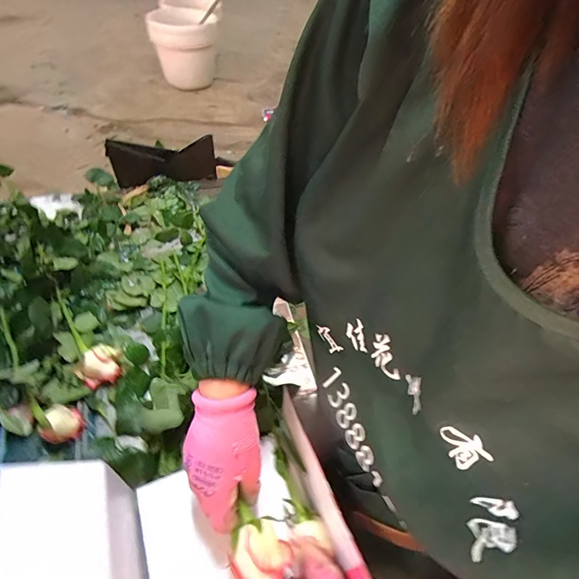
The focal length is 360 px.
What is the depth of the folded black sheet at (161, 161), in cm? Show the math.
Opposite edges: (112, 168), (234, 162)
Real span ~ 30.1 cm
Span in the image = sqrt((234 - 112)**2 + (168 - 162)**2) = 122 px
Depth = focal length * real span / span in the image = 360 * 30.1 / 122 = 88.8 cm
